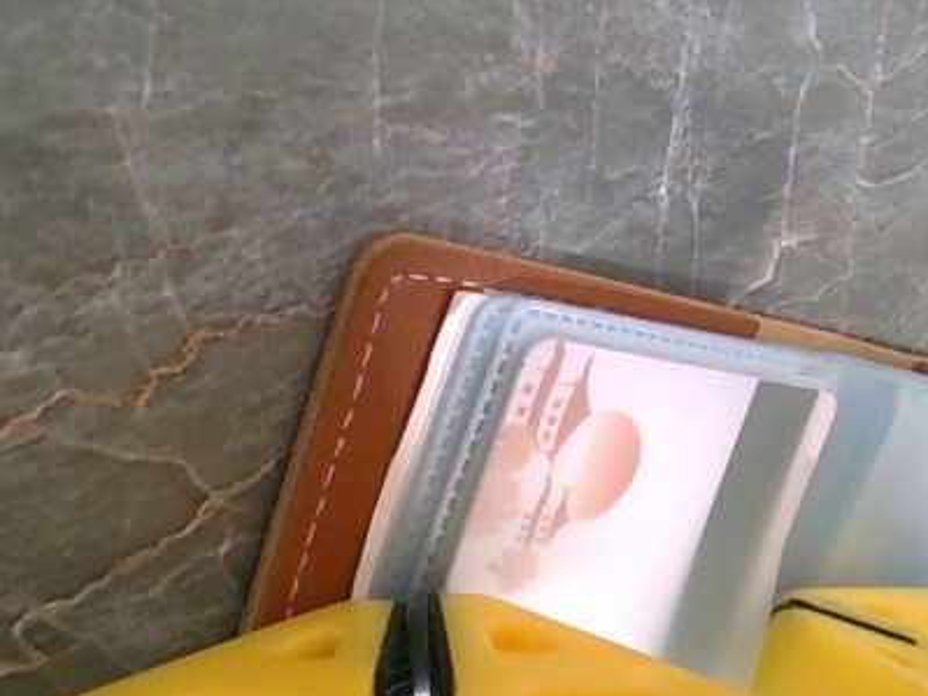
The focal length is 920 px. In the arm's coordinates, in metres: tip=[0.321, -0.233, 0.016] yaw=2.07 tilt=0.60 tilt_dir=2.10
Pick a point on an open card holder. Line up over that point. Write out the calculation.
Open card holder: at (329, 436)
Spot straight below the gripper: (375, 599)
Error right in the picture ≈ -0.006 m
Error up in the picture ≈ 0.025 m
Picture right, in the arm's axes = (cos(yaw), sin(yaw)) = (cos(2.07), sin(2.07)) = (-0.479, 0.878)
Picture up, in the arm's axes = (-sin(yaw), cos(yaw)) = (-0.878, -0.479)
Move = error right * picture right + error up * picture up = -0.006 * (-0.479, 0.878) + 0.025 * (-0.878, -0.479) = (-0.019, -0.017) m
Target = tip + move = (0.321, -0.233) + (-0.019, -0.017) = (0.302, -0.250) m
Distance to move = sqrt((-0.019)^2 + (-0.017)^2) = 0.025 m
Lined up before moving (within 0.02 m)? 0.025 >= 0.02, so no
